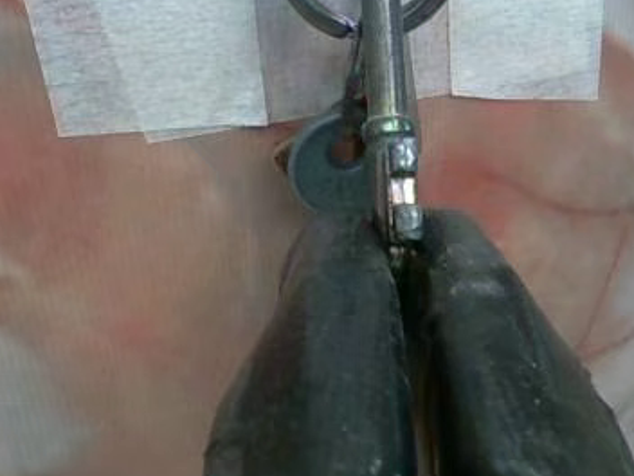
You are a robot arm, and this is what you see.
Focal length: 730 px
**Which is closer to the camera if you compare pixel [200, 354] and pixel [451, 228]?**
pixel [451, 228]

**Pixel [220, 206] — depth? I need it in centimeters. Number only.**
13.3

**What's the camera's distance to pixel [323, 98]? I need it in centimeters. Number only.**
12.8

**Compute the depth of pixel [231, 181] in camera coordinates. I need it in centimeters. Number only.**
13.1

**Does the gap between the lens and pixel [458, 64] exceed 30 cm?**
No.

